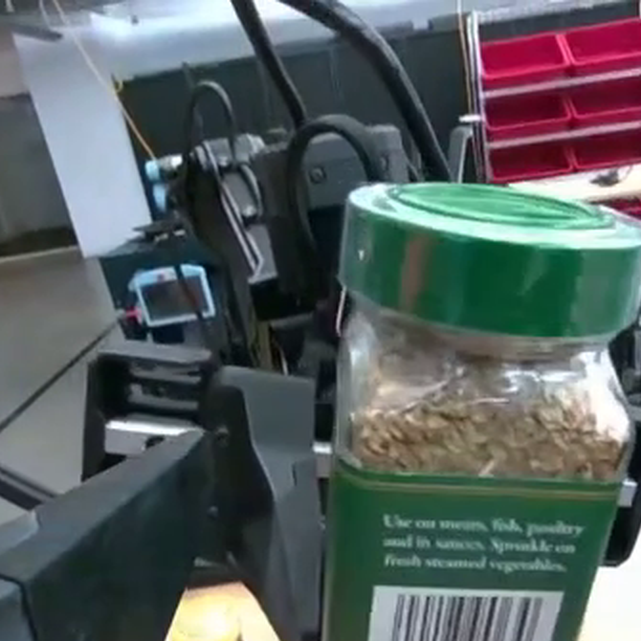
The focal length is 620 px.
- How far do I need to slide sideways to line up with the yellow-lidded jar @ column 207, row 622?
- left: 13 cm
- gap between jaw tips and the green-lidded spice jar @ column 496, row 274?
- 5 cm
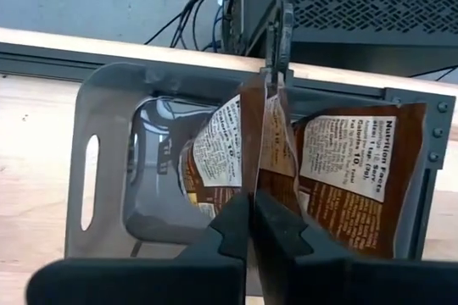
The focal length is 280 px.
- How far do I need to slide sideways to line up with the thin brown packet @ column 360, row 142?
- right: 6 cm
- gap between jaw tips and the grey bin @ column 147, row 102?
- 14 cm
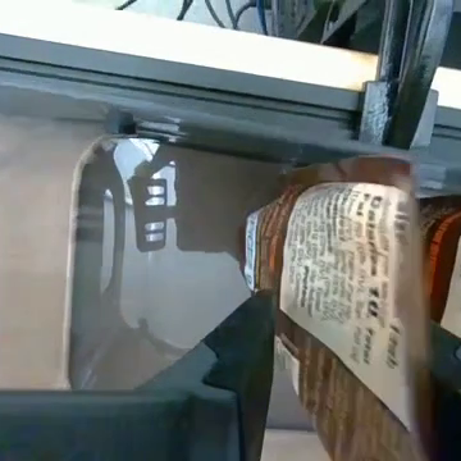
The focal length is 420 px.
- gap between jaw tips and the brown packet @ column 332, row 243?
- 3 cm
